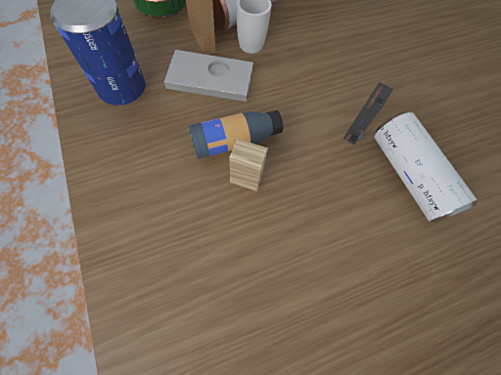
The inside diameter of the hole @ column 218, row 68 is 3.1 centimetres.
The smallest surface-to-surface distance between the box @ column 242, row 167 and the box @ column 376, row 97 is 12.5 centimetres.
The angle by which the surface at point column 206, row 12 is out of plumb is 0°.
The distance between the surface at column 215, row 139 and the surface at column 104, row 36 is 15.6 centimetres.
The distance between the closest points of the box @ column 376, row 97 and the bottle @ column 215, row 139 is 8.6 centimetres.
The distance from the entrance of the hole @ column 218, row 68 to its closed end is 0.8 centimetres.
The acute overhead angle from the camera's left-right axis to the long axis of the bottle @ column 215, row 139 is 18°.
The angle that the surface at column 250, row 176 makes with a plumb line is 0°.
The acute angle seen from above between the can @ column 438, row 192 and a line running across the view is 68°.
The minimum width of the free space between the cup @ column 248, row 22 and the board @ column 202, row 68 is 2.9 centimetres.
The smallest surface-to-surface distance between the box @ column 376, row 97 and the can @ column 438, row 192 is 1.2 centimetres.
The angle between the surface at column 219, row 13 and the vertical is 1°.
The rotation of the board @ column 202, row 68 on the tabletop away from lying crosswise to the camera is 9°.
